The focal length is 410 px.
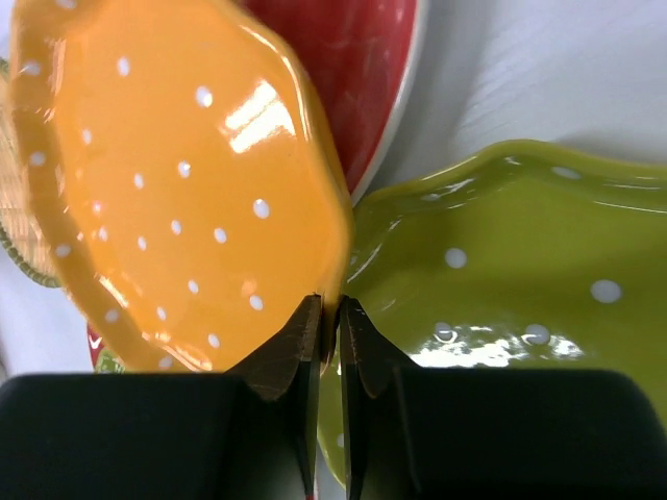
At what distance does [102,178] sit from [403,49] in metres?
0.163

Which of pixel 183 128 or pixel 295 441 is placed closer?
pixel 295 441

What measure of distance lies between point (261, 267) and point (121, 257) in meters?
0.103

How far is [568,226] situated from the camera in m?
0.123

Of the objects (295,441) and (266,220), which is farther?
(266,220)

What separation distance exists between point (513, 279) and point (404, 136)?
0.064 metres

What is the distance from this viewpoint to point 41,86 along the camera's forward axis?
198 millimetres

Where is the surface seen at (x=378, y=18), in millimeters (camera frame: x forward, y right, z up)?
(130, 16, 73)

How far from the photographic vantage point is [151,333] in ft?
0.718

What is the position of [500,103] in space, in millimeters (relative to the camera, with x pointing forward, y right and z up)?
(132, 55, 47)

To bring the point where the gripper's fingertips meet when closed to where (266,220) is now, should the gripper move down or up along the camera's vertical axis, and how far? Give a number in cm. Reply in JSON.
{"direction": "up", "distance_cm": 3.1}

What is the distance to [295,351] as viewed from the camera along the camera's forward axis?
93 millimetres

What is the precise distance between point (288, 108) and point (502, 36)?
0.071 m

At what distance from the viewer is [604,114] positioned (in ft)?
0.386

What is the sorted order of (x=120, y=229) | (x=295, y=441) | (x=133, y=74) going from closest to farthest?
(x=295, y=441) → (x=133, y=74) → (x=120, y=229)

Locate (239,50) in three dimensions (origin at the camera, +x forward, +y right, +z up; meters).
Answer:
(0.134, -0.030, 0.065)

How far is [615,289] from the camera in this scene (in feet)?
0.395

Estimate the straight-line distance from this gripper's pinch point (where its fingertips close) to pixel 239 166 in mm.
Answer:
61

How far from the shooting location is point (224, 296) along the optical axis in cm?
17.8

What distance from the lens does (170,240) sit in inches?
7.42

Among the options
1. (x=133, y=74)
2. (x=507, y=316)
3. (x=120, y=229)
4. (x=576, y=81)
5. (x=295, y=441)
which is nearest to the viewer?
(x=295, y=441)

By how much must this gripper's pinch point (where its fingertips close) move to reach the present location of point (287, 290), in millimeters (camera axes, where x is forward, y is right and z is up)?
(5, -16, 5)

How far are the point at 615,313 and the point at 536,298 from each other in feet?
0.072

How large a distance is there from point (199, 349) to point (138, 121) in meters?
0.109

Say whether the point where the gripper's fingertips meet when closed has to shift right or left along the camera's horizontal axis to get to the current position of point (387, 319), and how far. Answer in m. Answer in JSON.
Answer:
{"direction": "right", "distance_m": 0.024}

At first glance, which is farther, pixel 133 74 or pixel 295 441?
pixel 133 74

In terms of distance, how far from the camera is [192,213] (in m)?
0.174
